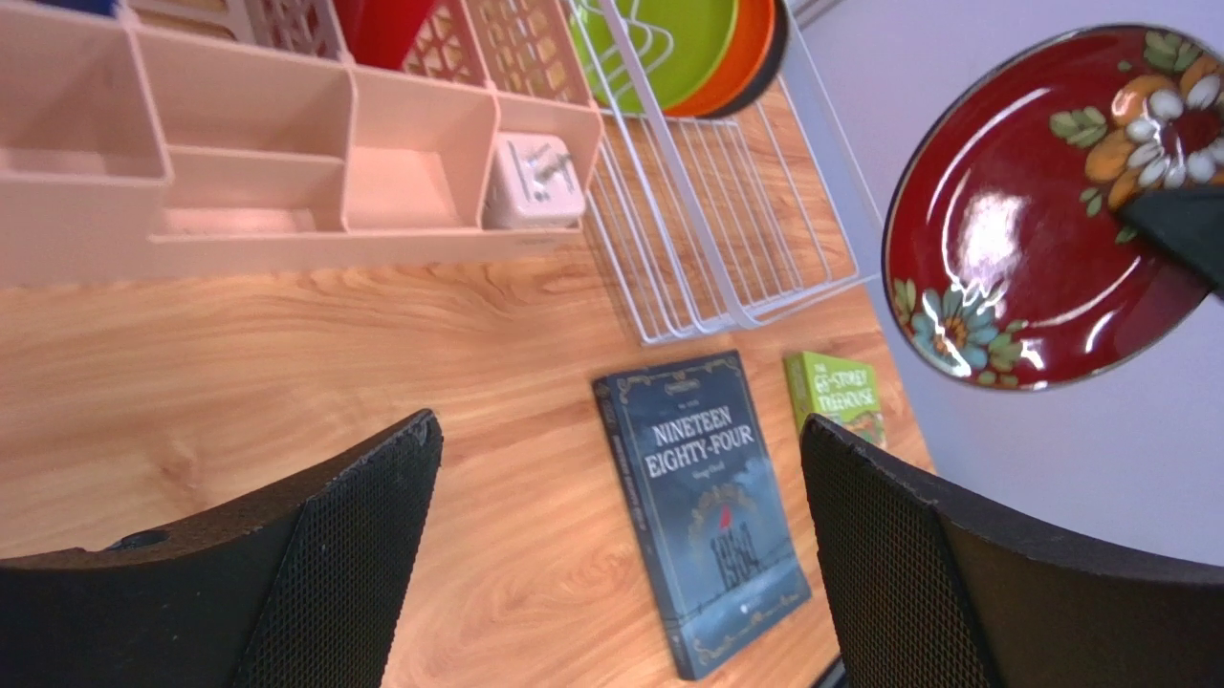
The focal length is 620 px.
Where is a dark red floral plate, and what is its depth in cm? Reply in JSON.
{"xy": [1030, 294], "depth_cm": 29.0}
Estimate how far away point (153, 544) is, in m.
0.071
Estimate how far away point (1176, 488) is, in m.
0.688
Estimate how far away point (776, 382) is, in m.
0.606
